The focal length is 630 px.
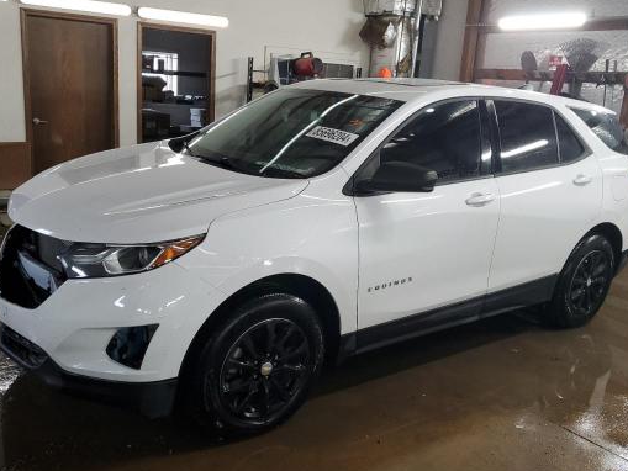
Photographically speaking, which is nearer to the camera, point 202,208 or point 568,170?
point 202,208

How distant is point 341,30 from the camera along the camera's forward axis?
9.15m

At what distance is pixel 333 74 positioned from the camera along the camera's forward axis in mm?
9113

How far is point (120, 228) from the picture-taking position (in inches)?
89.6

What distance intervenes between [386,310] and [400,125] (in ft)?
2.88

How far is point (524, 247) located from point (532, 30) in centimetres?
611

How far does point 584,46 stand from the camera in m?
7.97

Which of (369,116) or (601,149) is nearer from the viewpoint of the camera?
(369,116)

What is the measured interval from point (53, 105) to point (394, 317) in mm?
5762

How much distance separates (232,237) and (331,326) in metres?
0.72

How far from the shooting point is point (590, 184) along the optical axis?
386cm

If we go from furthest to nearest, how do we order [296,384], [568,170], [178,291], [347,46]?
[347,46] → [568,170] → [296,384] → [178,291]

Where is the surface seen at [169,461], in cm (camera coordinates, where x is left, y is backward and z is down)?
(59, -253, 92)

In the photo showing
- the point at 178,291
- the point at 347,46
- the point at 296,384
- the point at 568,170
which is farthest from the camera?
the point at 347,46

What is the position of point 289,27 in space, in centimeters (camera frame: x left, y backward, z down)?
(34, -864, -285)

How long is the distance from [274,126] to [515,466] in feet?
6.46

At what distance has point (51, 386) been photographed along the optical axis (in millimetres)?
2361

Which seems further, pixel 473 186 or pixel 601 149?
pixel 601 149

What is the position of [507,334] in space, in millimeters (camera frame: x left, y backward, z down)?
(-1283, -4148, 658)

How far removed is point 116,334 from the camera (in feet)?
7.39

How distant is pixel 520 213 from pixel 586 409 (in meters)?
1.08

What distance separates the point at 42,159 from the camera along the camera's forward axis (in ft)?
24.1

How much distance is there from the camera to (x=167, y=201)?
96.9 inches
